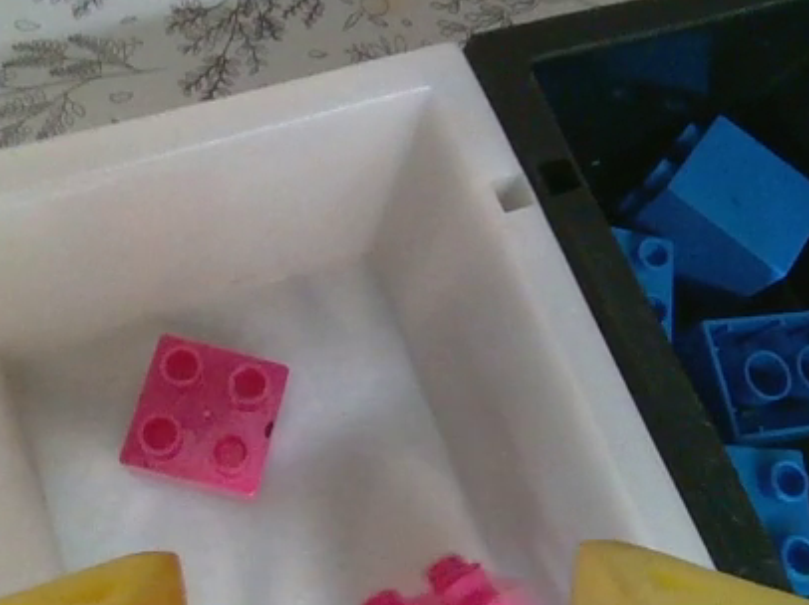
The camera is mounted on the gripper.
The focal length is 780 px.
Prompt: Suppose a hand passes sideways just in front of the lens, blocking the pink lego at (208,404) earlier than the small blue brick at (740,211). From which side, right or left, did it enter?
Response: Left

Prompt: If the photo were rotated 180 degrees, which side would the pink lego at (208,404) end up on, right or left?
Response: Right

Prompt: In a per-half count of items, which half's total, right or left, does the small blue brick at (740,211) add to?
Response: Right

